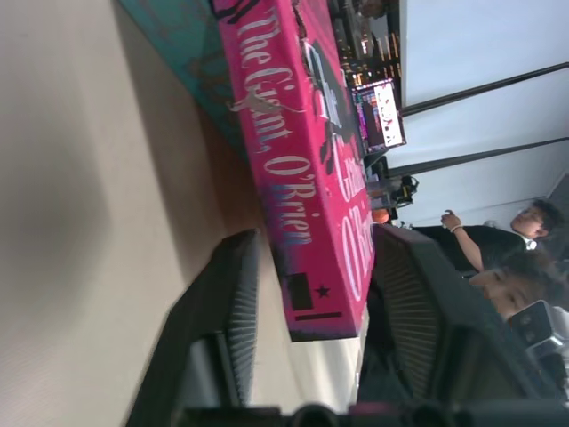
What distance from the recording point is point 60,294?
86mm

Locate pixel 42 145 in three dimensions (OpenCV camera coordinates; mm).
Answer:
(-63, -18, 90)

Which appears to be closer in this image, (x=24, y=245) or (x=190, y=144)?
(x=24, y=245)

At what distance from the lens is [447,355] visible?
0.07 meters

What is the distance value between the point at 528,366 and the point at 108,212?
0.369 feet

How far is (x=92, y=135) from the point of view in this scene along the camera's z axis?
0.348ft

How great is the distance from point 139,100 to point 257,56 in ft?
0.16

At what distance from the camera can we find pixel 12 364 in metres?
0.07

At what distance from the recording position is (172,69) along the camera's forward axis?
6.16 inches

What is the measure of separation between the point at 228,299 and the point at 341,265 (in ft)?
0.21

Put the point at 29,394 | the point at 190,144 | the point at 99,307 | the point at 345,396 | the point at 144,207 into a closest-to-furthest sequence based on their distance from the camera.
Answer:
1. the point at 29,394
2. the point at 99,307
3. the point at 144,207
4. the point at 190,144
5. the point at 345,396

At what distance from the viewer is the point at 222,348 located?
0.07 metres

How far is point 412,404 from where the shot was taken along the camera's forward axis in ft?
0.20

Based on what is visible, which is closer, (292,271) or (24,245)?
(24,245)

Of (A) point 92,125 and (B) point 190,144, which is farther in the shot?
(B) point 190,144

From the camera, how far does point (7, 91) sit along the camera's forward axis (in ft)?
0.27

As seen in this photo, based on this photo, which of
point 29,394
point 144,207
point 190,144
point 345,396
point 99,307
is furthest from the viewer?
point 345,396

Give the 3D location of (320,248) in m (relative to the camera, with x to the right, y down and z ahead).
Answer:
(0.014, 0.013, 0.134)

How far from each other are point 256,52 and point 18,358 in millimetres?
113

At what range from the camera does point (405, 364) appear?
0.09m

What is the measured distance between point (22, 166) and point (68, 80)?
0.03 m

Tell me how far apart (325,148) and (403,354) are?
0.285 ft

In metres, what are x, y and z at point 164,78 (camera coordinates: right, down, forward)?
(-0.052, -0.059, 0.150)
